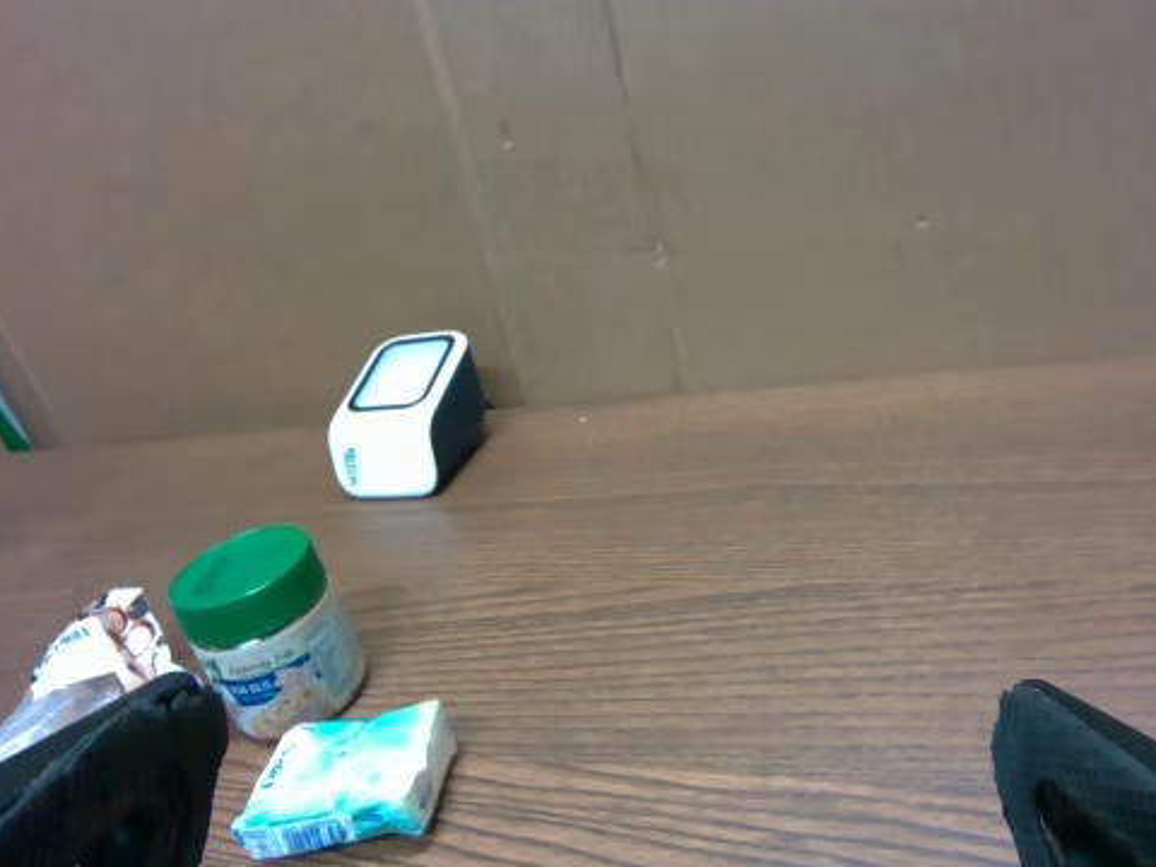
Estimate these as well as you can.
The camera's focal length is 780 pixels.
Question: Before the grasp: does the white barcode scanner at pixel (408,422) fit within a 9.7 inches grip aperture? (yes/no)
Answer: yes

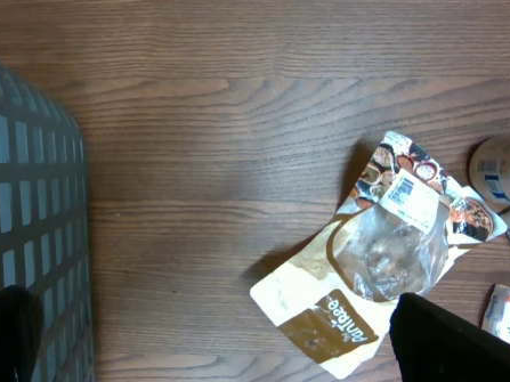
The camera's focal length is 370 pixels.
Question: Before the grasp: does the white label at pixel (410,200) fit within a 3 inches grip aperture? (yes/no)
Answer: yes

